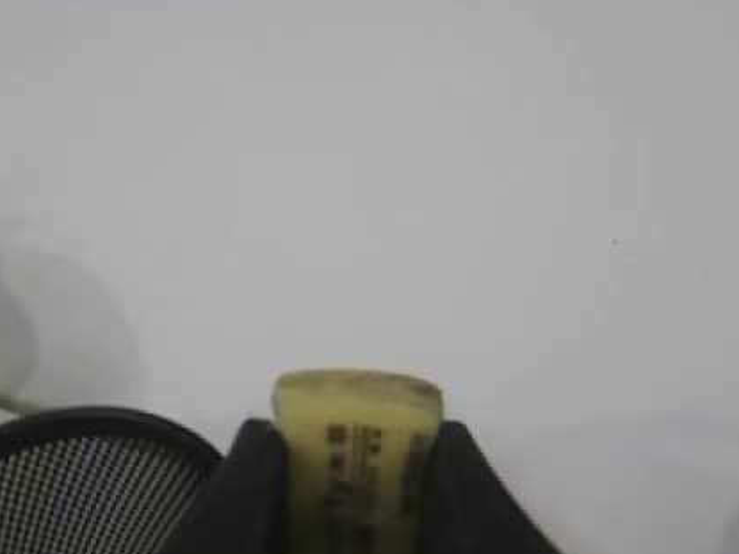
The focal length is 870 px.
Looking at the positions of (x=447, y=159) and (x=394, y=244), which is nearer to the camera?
(x=394, y=244)

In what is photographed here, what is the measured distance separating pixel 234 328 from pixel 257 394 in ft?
0.118

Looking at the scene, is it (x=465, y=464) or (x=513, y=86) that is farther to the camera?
(x=513, y=86)

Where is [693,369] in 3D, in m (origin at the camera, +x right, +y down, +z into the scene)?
(0.111, 0.032, 0.303)

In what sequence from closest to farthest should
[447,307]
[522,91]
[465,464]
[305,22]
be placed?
1. [465,464]
2. [447,307]
3. [522,91]
4. [305,22]

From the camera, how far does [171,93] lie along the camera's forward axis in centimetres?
46.8

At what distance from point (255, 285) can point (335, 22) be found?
21.5 centimetres

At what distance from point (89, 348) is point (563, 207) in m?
0.201

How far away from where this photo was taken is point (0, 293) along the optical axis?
0.368m

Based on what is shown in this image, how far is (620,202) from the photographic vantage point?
1.206 ft

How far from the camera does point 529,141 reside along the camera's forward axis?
40.5 centimetres

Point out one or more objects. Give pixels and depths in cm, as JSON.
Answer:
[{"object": "yellowish eraser", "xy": [353, 492], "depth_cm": 10.7}]

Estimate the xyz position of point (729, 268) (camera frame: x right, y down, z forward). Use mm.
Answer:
(136, -3, 334)

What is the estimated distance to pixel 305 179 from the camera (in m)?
0.403

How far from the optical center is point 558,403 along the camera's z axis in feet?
0.979

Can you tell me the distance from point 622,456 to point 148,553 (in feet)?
0.494

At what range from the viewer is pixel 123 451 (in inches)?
7.51

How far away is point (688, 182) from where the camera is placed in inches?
14.64
